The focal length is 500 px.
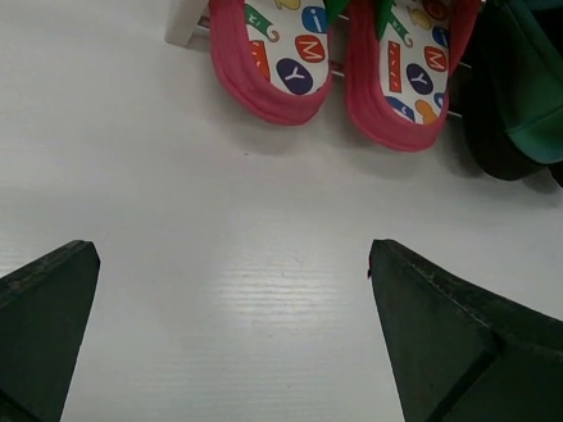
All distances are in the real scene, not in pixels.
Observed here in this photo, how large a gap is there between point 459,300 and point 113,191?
10.43 inches

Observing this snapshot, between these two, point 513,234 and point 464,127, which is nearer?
point 464,127

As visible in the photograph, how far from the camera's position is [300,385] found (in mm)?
343

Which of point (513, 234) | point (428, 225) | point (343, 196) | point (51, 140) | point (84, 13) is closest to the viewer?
point (51, 140)

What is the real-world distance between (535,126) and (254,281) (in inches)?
9.66

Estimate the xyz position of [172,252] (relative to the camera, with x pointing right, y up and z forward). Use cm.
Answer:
(-7.2, -2.7, 32.7)

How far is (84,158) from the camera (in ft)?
1.04

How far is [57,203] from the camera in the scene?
0.987ft

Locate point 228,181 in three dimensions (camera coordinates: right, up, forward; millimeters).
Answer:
(-38, 21, 359)

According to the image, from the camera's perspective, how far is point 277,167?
380 millimetres

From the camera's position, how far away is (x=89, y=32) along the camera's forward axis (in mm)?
339

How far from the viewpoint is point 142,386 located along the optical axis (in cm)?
29.7

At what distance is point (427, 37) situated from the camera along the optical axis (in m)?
0.40

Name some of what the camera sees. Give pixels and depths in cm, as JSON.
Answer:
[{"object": "flip-flops", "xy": [281, 22], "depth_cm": 33.2}]

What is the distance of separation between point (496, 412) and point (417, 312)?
0.04 m

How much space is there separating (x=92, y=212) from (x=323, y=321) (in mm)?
176

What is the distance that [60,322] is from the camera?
0.400ft

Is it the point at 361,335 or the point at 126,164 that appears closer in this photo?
the point at 126,164
